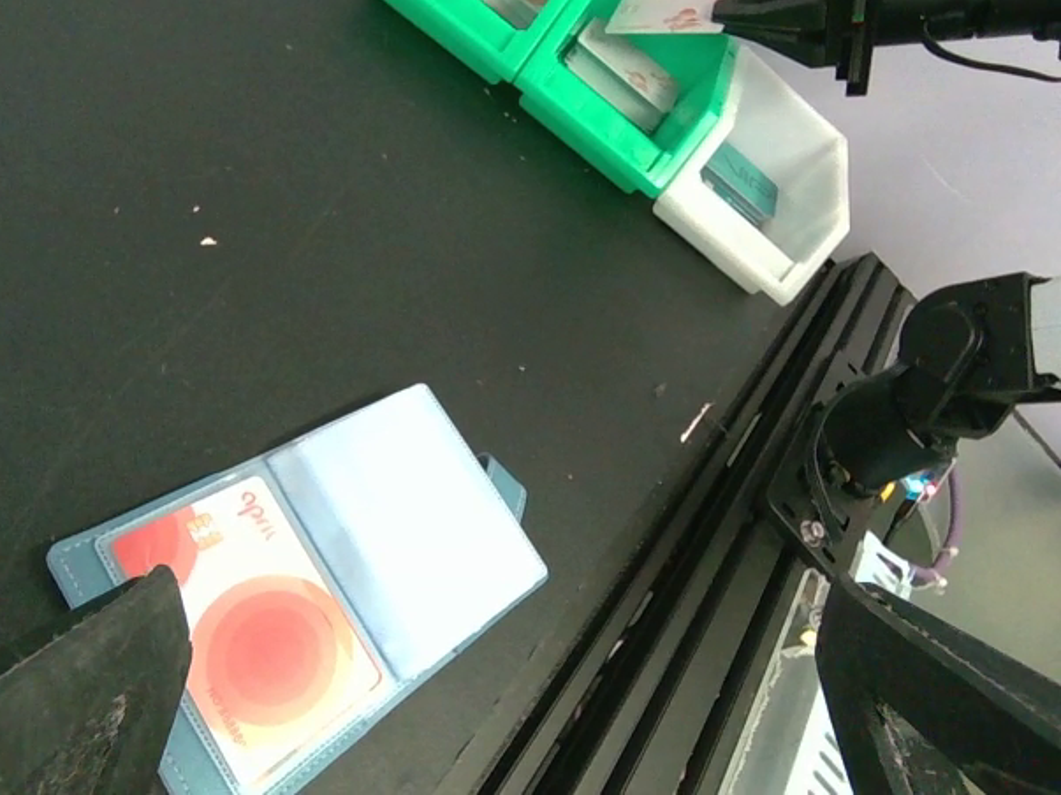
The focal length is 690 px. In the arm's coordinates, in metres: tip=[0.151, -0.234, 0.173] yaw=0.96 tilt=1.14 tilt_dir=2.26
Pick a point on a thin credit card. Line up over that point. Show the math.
Thin credit card: at (284, 672)
Going straight down, the gripper lands at: (240, 747)
Offset right in the picture ≈ 0.009 m
Offset up in the picture ≈ 0.022 m
Picture right, in the arm's axes = (cos(yaw), sin(yaw)) = (cos(0.96), sin(0.96)) = (0.574, 0.819)
Picture up, in the arm's axes = (-sin(yaw), cos(yaw)) = (-0.819, 0.574)
Move = offset right × picture right + offset up × picture up = 0.009 × (0.574, 0.819) + 0.022 × (-0.819, 0.574) = (-0.013, 0.020) m
New position = tip + move = (0.151, -0.234) + (-0.013, 0.020) = (0.138, -0.214) m
Distance to move = √((-0.013)² + 0.020²) = 0.024 m
Lined up already (within 0.02 m)? 0.024 ≥ 0.02, so no
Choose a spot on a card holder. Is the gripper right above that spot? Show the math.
Card holder: at (347, 558)
Going straight down, the gripper lands at: (240, 747)
Offset right in the picture ≈ 0.024 m
Offset up in the picture ≈ 0.063 m
Picture right, in the arm's axes = (cos(yaw), sin(yaw)) = (cos(0.96), sin(0.96)) = (0.574, 0.819)
Picture up, in the arm's axes = (-sin(yaw), cos(yaw)) = (-0.819, 0.574)
Move = offset right × picture right + offset up × picture up = 0.024 × (0.574, 0.819) + 0.063 × (-0.819, 0.574) = (-0.038, 0.056) m
New position = tip + move = (0.151, -0.234) + (-0.038, 0.056) = (0.113, -0.178) m
Distance to move = √((-0.038)² + 0.056²) = 0.068 m
Lined up (within 0.02 m)? 0.068 ≥ 0.02, so no
